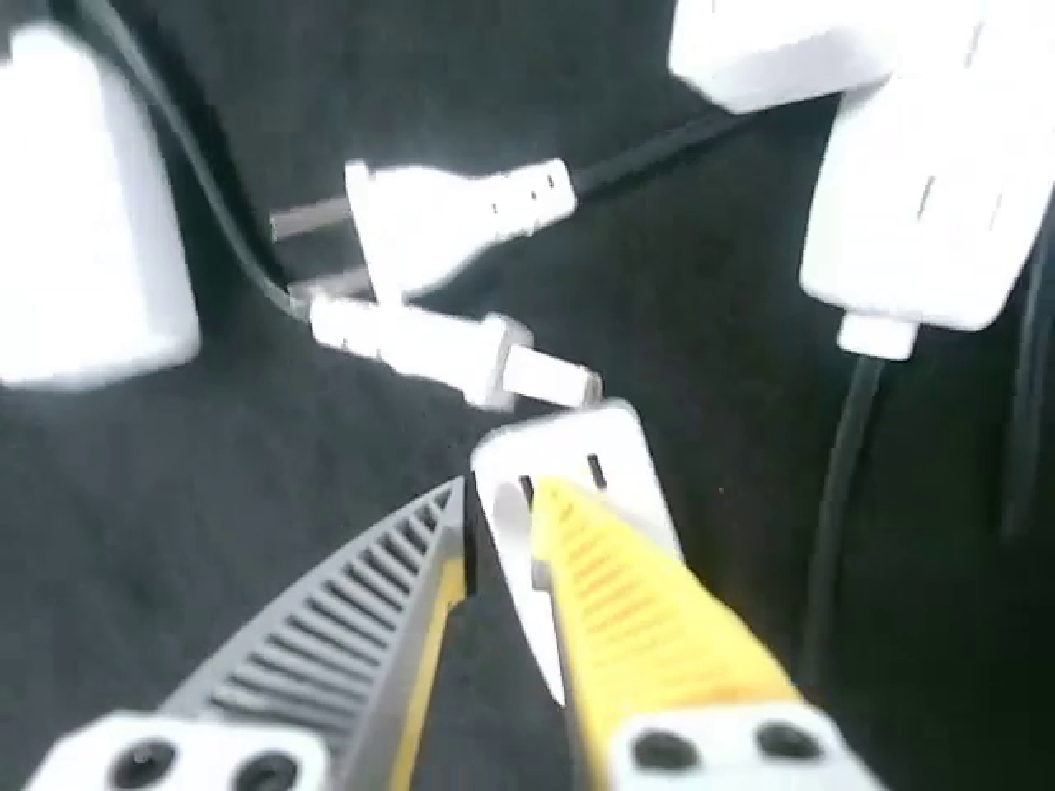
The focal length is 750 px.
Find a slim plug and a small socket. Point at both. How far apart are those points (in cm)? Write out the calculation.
Slim plug: pixel (421, 338), depth ≈ 11.9 cm
Small socket: pixel (577, 454), depth ≈ 12.7 cm
Offset across the image ≈ 3.2 cm
Depth offset = 12.7 - 11.9 = 0.8 cm
Total distance = √(offset across the image² + depth offset²) = √(3.2² + 0.8²) = 3.3 cm
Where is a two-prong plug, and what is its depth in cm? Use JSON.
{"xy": [454, 201], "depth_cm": 12.2}
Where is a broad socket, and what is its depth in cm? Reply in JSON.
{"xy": [923, 183], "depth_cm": 10.4}
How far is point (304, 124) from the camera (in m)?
0.129
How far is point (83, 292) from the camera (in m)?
0.115
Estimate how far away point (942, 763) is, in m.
0.140
